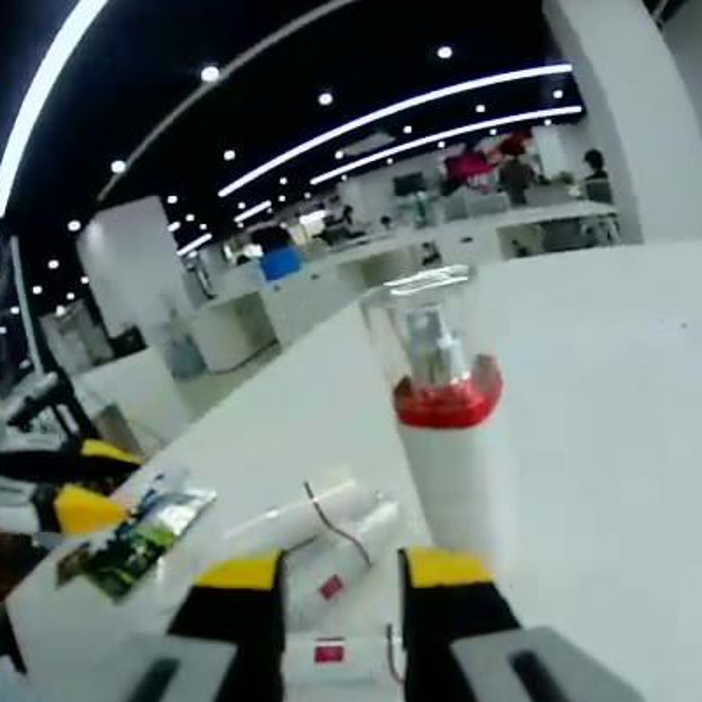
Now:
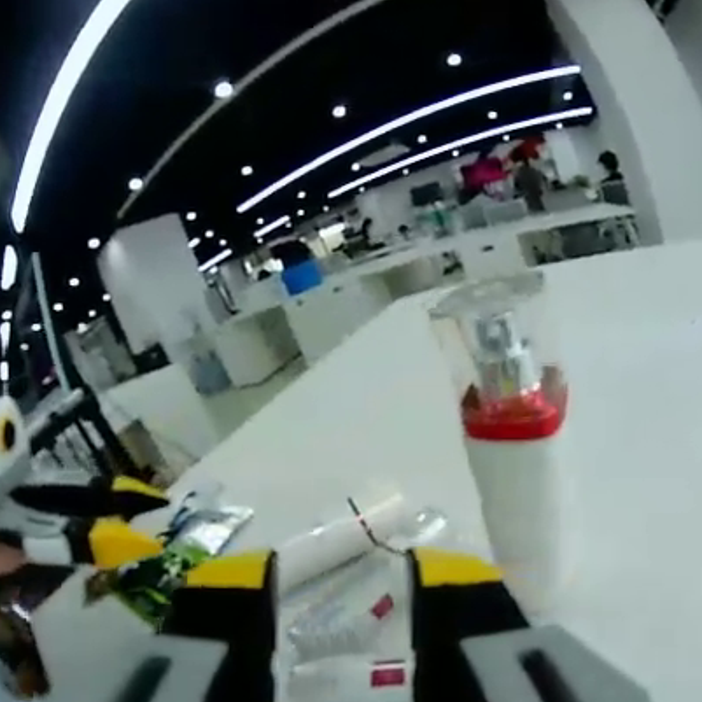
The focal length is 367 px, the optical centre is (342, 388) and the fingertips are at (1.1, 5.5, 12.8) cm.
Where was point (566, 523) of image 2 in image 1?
[501, 510]
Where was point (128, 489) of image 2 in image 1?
[97, 453]
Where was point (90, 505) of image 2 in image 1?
[59, 470]
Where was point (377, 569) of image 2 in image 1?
[325, 551]
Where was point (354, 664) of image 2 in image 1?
[300, 641]
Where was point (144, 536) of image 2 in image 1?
[108, 503]
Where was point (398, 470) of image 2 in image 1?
[359, 459]
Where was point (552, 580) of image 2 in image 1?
[494, 566]
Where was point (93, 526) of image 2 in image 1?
[60, 492]
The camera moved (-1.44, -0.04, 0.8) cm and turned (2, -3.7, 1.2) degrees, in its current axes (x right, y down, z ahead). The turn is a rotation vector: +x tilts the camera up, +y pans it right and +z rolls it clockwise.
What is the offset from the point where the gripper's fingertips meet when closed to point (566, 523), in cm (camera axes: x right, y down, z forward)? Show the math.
Same point in image 1: (501, 510)
Lens distortion: too large to triangulate
Depth by eye ≈ 12.5 cm
Right of the camera ≈ 9.3 cm
Down from the camera ≈ 5.6 cm
From the fingertips = (right, down, depth) − fingertips = (9.3, 5.6, 12.5) − (1.1, 5.5, 12.8) = (8.2, 0.1, -0.3) cm
Between the fingers? no
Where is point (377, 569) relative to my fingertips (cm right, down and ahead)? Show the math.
Same point in image 1: (325, 551)
Lens distortion: too large to triangulate
Depth by eye ≈ 20.0 cm
Right of the camera ≈ 2.1 cm
Down from the camera ≈ 10.8 cm
From the fingertips = (right, down, depth) − fingertips = (2.1, 10.8, 20.0) − (1.1, 5.5, 12.8) = (1.0, 5.3, 7.2) cm
Between the fingers? no
